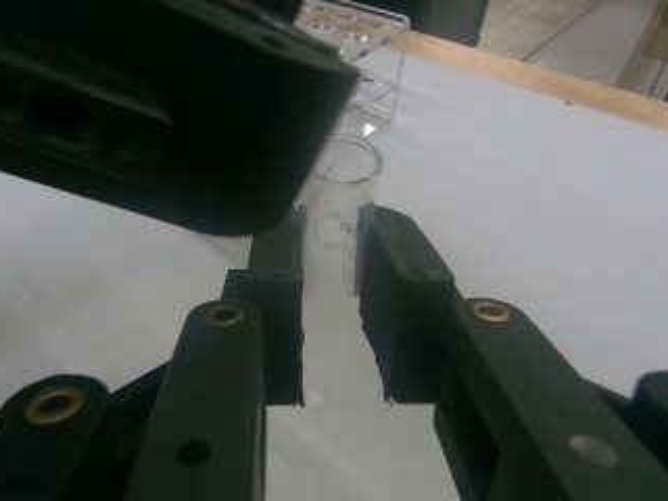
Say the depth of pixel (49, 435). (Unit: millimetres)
Roughly 50 mm.
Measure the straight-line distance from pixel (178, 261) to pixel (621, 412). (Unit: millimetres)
Roughly 211 mm.
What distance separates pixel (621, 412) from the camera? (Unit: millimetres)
Roughly 66 mm.
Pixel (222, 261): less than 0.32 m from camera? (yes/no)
Yes.
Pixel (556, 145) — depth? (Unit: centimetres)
Roughly 32.8 cm.
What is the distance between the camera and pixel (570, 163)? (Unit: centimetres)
Roughly 31.3 cm.
